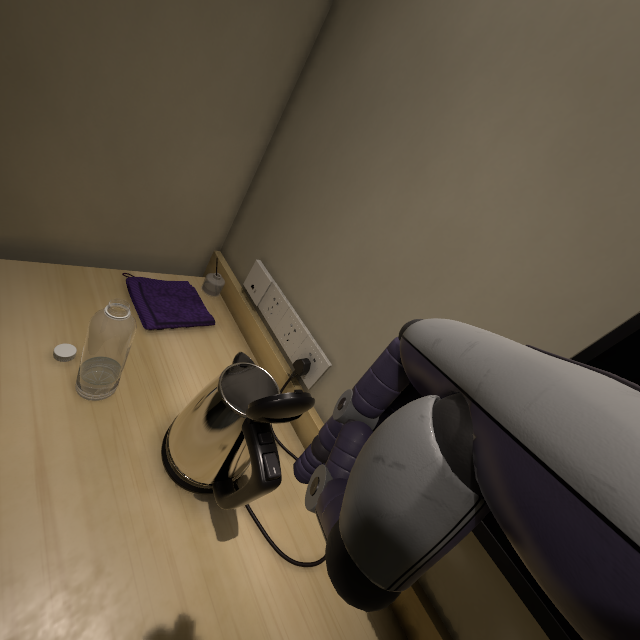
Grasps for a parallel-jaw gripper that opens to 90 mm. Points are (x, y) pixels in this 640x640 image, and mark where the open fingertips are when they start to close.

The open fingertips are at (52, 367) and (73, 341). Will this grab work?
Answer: Yes

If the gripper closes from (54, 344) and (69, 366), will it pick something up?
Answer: Yes

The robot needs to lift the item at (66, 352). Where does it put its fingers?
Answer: [[43, 353], [85, 355]]

